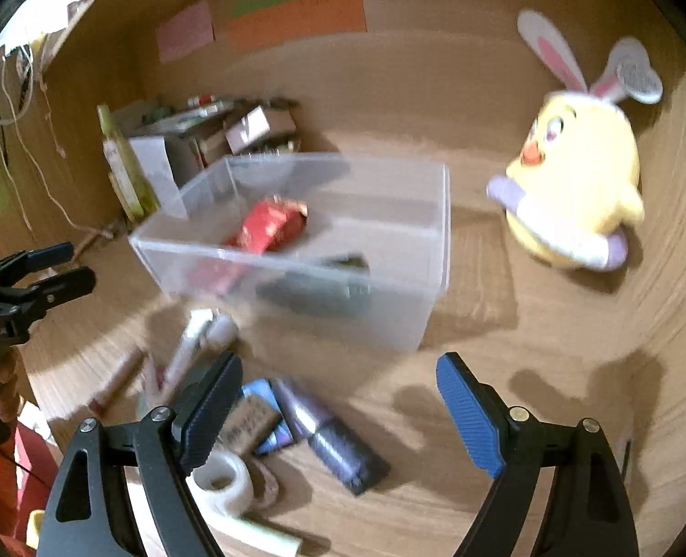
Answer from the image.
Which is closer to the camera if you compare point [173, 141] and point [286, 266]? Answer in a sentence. The closer one is point [286, 266].
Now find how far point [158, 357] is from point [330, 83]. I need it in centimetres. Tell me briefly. 37.4 centimeters
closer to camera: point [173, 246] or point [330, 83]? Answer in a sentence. Pretty sure it's point [173, 246].
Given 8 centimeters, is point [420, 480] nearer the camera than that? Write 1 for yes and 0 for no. 0
